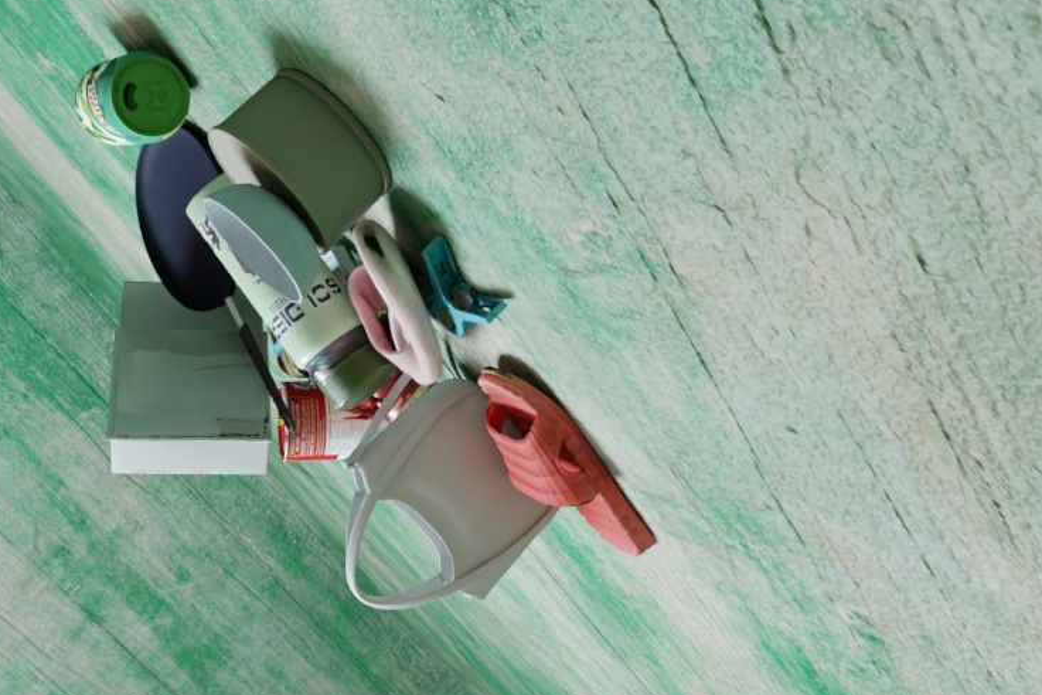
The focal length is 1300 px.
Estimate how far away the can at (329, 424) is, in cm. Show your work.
Edges: (278, 425), (370, 425)
Actual size parallel to the image plane ≈ 9.7 cm
Size in pixels = 370 − 278 = 92 px
Distance = focal length × actual size / size in pixels = 1300 × 9.7 / 92 = 137.1 cm
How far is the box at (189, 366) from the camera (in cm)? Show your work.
Edges: (153, 281), (153, 475)
Actual size parallel to the image plane ≈ 21.4 cm
Size in pixels = 475 − 281 = 194 px
Distance = focal length × actual size / size in pixels = 1300 × 21.4 / 194 = 143.4 cm
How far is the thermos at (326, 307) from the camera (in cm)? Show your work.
Edges: (218, 177), (367, 398)
Actual size parallel to the image plane ≈ 23.8 cm
Size in pixels = √((367 − 218)² + (398 − 177)²) = 267 px
Distance = focal length × actual size / size in pixels = 1300 × 23.8 / 267 = 115.9 cm
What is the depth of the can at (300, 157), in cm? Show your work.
Edges: (246, 100), (361, 216)
Actual size parallel to the image plane ≈ 12.5 cm
Size in pixels = √((361 − 246)² + (216 − 100)²) = 163 px
Distance = focal length × actual size / size in pixels = 1300 × 12.5 / 163 = 99.7 cm
